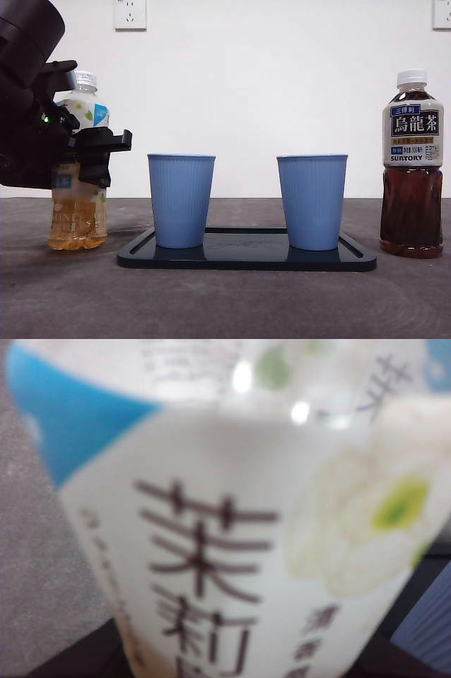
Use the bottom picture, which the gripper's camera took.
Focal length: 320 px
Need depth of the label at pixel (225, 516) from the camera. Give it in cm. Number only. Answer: 5.8
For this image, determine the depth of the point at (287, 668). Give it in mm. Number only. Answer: 89
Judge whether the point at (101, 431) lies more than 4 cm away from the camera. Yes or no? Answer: yes
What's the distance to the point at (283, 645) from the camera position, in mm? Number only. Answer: 70
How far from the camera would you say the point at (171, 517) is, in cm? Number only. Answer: 6.2
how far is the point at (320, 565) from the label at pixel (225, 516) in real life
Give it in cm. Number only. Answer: 2.3
